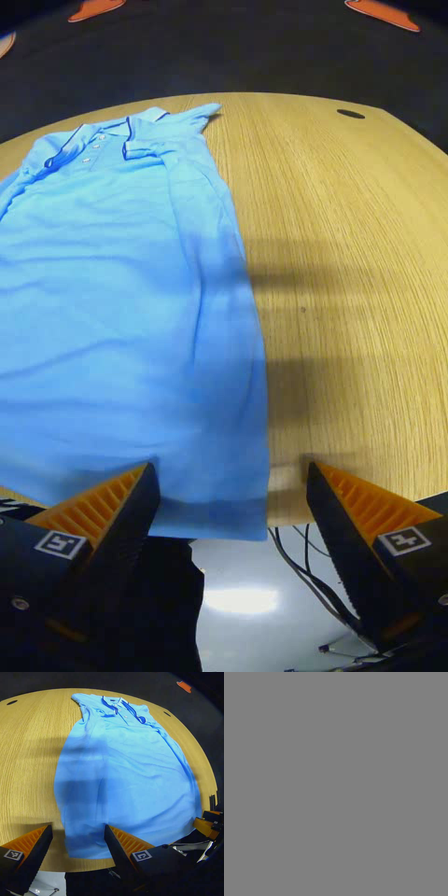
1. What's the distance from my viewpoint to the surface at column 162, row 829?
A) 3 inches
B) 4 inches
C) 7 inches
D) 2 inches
C
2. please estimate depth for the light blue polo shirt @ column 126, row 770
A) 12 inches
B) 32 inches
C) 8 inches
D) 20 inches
C
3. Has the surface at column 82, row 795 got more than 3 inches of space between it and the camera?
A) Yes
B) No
A
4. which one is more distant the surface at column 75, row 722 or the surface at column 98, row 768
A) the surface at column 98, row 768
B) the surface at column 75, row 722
B
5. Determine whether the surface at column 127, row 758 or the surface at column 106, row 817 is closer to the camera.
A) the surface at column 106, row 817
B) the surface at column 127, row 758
A
